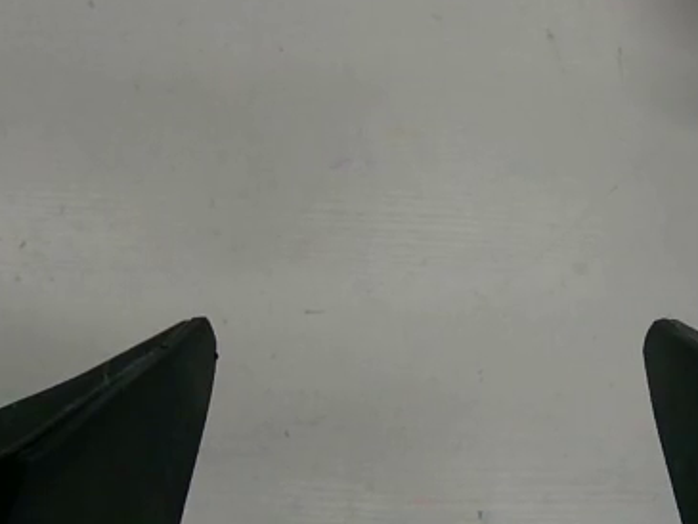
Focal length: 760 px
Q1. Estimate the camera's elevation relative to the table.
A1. It's 41.6 cm up.

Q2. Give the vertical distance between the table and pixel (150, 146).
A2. It's 0.0 cm up.

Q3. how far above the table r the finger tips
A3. The drop is 26.6 cm.

